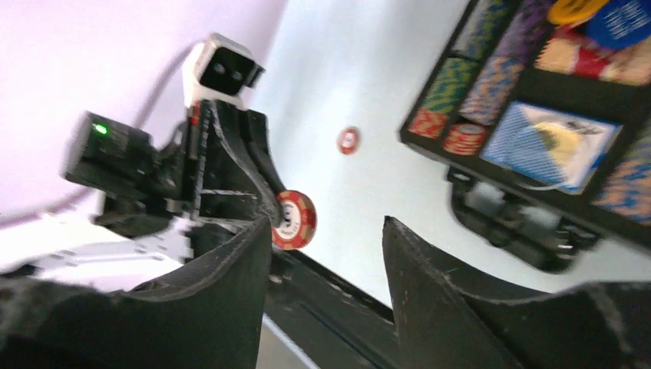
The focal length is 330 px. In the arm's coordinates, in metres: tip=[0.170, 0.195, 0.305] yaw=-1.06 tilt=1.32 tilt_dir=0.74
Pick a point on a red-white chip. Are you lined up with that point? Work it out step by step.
Red-white chip: pixel (292, 234)
Spot straight below the gripper: (509, 271)
Offset right in the picture ≈ -0.062 m
Offset up in the picture ≈ 0.010 m
Picture right, in the arm's axes = (cos(yaw), sin(yaw)) = (cos(-1.06), sin(-1.06)) = (0.489, -0.872)
Picture up, in the arm's axes = (-sin(yaw), cos(yaw)) = (0.872, 0.489)
Move = offset right * picture right + offset up * picture up = -0.062 * (0.489, -0.872) + 0.010 * (0.872, 0.489) = (-0.022, 0.059) m
Target = tip + move = (0.170, 0.195) + (-0.022, 0.059) = (0.148, 0.254) m
Length of the move = sqrt((-0.022)^2 + 0.059^2) = 0.063 m
Lined up (within 0.02 m)? 0.063 >= 0.02, so no
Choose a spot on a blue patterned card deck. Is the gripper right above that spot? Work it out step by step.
Blue patterned card deck: pixel (550, 144)
Spot straight below the gripper: (509, 271)
Offset right in the picture ≈ 0.070 m
Offset up in the picture ≈ 0.103 m
Picture right, in the arm's axes = (cos(yaw), sin(yaw)) = (cos(-1.06), sin(-1.06)) = (0.489, -0.872)
Picture up, in the arm's axes = (-sin(yaw), cos(yaw)) = (0.872, 0.489)
Move = offset right * picture right + offset up * picture up = 0.070 * (0.489, -0.872) + 0.103 * (0.872, 0.489) = (0.124, -0.011) m
Target = tip + move = (0.170, 0.195) + (0.124, -0.011) = (0.294, 0.184) m
Length of the move = sqrt(0.124^2 + (-0.011)^2) = 0.124 m
Lined up (within 0.02 m)? 0.124 >= 0.02, so no
